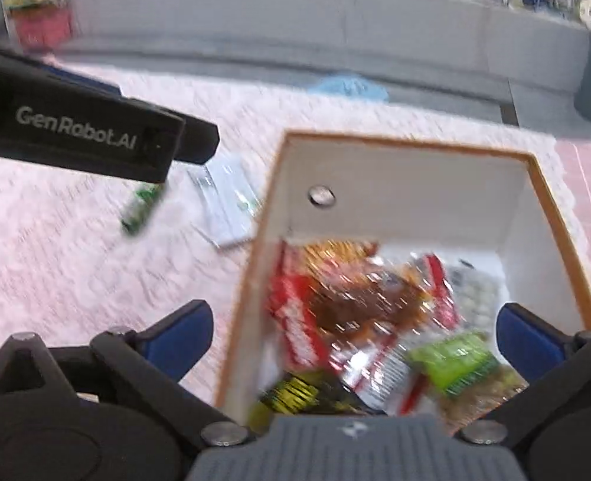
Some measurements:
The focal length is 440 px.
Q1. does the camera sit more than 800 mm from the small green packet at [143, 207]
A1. nope

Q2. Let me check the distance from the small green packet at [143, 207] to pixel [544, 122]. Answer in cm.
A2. 138.3 cm

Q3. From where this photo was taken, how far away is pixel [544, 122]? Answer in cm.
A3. 131.0 cm

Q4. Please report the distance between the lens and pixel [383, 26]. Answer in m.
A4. 1.523 m

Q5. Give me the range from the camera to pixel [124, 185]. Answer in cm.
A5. 47.6 cm

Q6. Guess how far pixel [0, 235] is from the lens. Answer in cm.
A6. 42.3 cm

